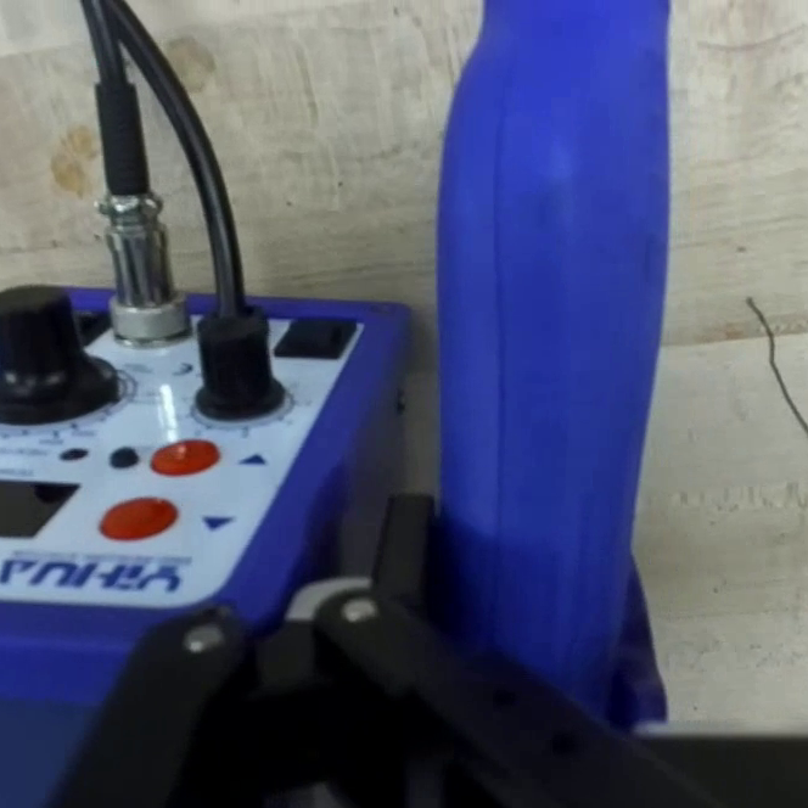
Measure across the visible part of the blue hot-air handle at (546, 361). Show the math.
Physical size ≈ 3.5 cm
Edges: (438, 361), (656, 363)
Size in pixels = √((656 - 438)² + (363 - 361)²) = 218 px
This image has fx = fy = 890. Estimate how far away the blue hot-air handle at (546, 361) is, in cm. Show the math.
Distance = focal length × physical size / size in pixels = 890 × 3.5 / 218 = 14.3 cm
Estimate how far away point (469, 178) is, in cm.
12.9
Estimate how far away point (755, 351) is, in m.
0.238
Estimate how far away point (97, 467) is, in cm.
15.9
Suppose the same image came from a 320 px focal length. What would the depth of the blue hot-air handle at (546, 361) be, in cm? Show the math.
Distance = focal length × physical size / size in pixels = 320 × 3.5 / 218 = 5.1 cm
